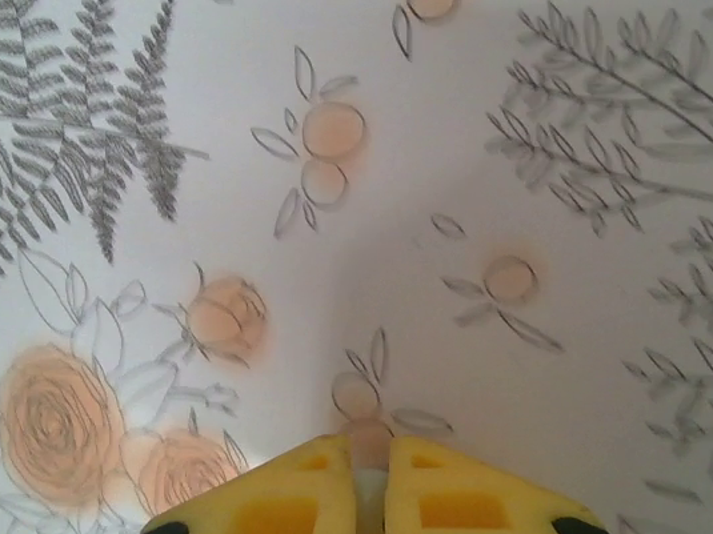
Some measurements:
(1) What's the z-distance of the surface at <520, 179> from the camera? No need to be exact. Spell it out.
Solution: Nine centimetres
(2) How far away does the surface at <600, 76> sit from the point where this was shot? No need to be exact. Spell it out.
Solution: Eight centimetres
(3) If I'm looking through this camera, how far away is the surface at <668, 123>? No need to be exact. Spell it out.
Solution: Eight centimetres
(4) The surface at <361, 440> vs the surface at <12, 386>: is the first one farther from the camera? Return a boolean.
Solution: False
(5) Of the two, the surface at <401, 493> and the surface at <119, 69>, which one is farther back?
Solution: The surface at <119, 69>
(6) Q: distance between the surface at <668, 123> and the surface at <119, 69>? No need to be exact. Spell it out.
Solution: Eleven centimetres
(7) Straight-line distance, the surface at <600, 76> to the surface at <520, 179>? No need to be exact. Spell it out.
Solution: Two centimetres
